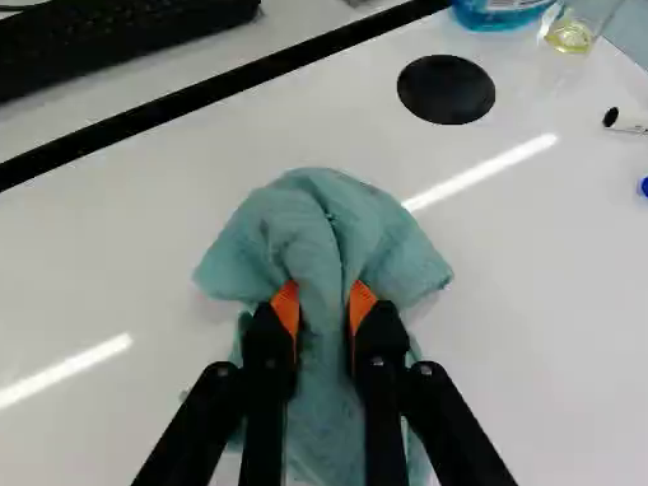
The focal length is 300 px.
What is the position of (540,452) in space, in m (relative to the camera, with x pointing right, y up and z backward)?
(0.127, -0.123, -0.177)

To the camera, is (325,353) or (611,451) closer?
(325,353)

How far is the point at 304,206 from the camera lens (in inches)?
5.78

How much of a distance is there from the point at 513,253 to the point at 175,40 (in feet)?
1.21

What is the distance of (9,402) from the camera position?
19.1 centimetres

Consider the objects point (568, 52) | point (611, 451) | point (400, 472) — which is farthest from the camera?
point (568, 52)

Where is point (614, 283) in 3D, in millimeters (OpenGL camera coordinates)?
(204, -28, -212)

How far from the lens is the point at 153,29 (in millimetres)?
290

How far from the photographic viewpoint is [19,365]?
0.656 ft

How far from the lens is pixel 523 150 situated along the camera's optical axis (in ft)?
0.84

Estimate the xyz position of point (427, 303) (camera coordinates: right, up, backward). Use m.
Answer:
(0.071, -0.042, -0.211)

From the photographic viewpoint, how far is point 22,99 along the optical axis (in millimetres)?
289

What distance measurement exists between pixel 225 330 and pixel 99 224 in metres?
0.14

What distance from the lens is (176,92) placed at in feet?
0.95

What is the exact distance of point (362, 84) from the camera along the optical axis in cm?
29.1

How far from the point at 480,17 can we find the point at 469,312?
29.4 centimetres

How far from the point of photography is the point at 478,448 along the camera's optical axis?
9.5cm

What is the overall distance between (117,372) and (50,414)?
1.85 inches

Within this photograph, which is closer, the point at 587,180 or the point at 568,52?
the point at 587,180

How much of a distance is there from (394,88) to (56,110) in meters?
0.33

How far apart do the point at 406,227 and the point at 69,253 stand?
0.25 m

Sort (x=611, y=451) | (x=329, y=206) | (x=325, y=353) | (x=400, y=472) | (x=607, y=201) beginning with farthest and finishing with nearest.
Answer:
(x=607, y=201) > (x=611, y=451) > (x=329, y=206) > (x=325, y=353) > (x=400, y=472)

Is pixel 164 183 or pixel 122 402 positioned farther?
pixel 164 183
